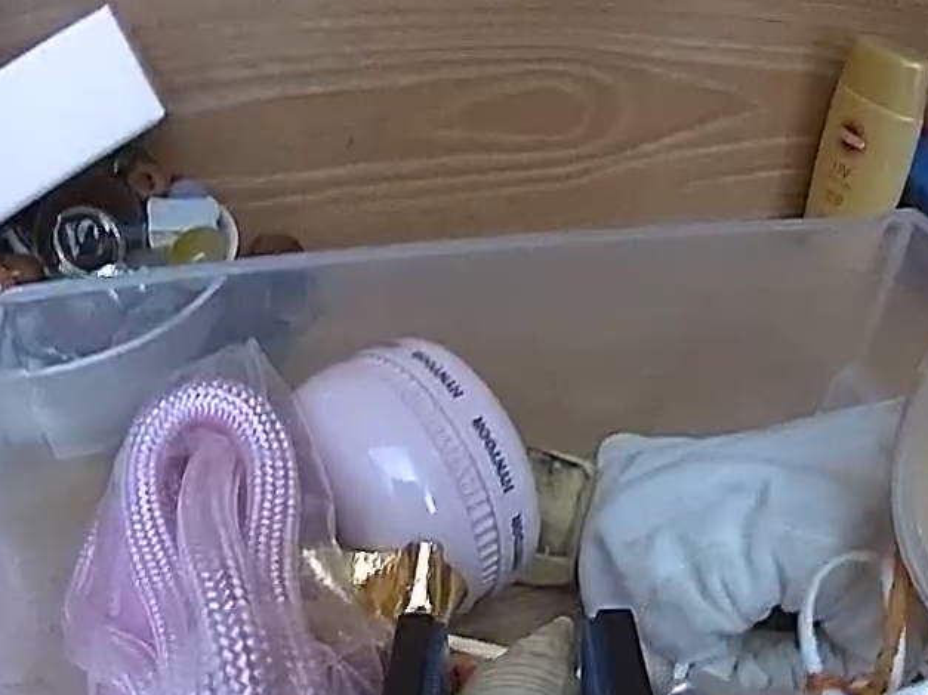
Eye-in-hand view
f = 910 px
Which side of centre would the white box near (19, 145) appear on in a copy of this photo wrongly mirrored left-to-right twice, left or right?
Left.
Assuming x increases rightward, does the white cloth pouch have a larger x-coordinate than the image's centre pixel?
Yes.
